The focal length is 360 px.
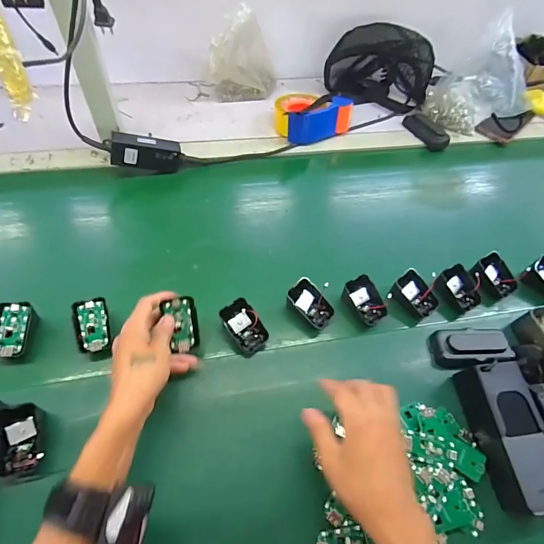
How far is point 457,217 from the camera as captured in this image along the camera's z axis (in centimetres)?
66.4

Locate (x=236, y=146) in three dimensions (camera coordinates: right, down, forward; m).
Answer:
(-0.070, -0.247, 0.715)

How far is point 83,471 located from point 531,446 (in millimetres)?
464

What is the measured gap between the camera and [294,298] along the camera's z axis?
0.518 metres

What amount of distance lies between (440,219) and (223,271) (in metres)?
0.409

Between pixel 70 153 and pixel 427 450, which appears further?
pixel 70 153

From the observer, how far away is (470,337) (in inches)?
19.60

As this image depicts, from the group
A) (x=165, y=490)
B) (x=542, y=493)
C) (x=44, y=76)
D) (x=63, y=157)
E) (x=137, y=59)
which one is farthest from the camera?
(x=137, y=59)

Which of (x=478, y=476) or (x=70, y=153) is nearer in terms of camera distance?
(x=478, y=476)

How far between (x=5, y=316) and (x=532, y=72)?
1.184m

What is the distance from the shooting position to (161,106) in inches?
31.77

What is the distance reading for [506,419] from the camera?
0.415 metres

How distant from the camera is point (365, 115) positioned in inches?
32.50

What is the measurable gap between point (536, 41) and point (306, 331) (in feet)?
3.300

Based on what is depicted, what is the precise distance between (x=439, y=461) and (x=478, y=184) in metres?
0.557

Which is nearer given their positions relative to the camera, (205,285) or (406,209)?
(205,285)

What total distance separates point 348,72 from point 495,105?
332 millimetres

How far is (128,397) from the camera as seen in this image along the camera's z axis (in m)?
0.355

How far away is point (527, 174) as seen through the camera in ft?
2.586

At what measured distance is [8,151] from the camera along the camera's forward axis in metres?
0.713

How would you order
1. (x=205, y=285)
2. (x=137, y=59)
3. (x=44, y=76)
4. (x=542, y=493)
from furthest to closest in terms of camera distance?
1. (x=137, y=59)
2. (x=44, y=76)
3. (x=205, y=285)
4. (x=542, y=493)

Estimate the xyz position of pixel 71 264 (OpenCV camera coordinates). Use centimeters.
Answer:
(-34.7, -1.2, 62.7)

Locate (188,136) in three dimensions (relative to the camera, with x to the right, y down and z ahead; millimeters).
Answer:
(-171, -277, 745)
